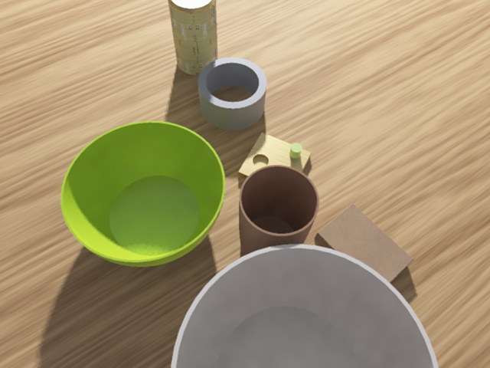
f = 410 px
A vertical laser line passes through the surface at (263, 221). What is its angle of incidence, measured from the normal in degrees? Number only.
1

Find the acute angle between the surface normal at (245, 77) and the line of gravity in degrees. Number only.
90

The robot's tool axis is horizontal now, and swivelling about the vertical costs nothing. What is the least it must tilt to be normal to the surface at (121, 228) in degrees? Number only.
90

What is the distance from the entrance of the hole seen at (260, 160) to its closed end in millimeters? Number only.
6

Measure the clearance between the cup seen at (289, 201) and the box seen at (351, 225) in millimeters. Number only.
20

